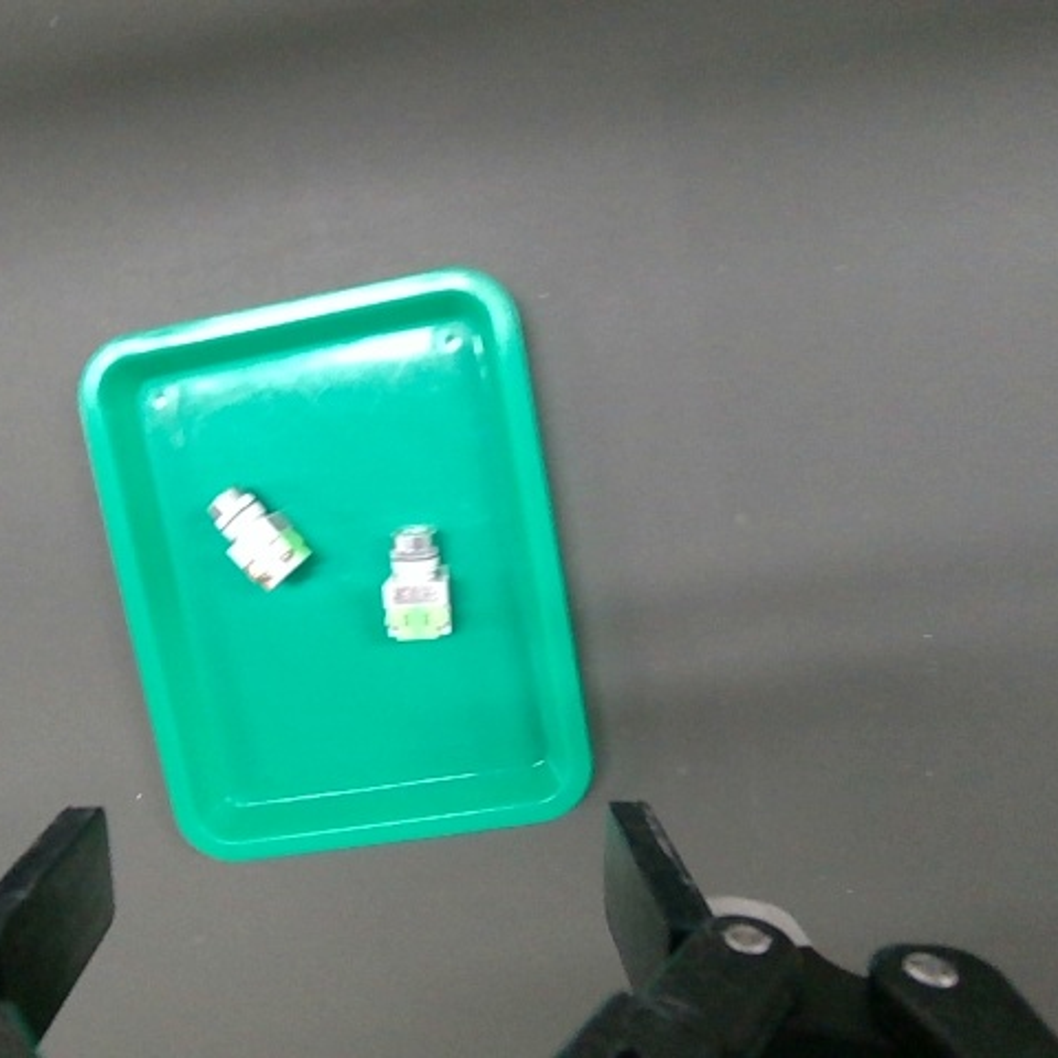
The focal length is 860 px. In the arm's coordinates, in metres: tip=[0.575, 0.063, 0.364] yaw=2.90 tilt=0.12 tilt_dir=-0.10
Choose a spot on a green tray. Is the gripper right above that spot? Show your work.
Green tray: at (371, 408)
Where the gripper would land: (467, 575)
Error right in the picture ≈ -0.056 m
Error up in the picture ≈ 0.104 m
Picture right, in the arm's axes = (cos(yaw), sin(yaw)) = (cos(2.90), sin(2.90)) = (-0.971, 0.239)
Picture up, in the arm's axes = (-sin(yaw), cos(yaw)) = (-0.239, -0.971)
Move = error right × picture right + error up × picture up = -0.056 × (-0.971, 0.239) + 0.104 × (-0.239, -0.971) = (0.030, -0.114) m
New position = tip + move = (0.575, 0.063) + (0.030, -0.114) = (0.605, -0.051) m
Distance to move = √(0.030² + (-0.114)²) = 0.118 m
Lined up (within 0.02 m)? 0.118 ≥ 0.02, so no
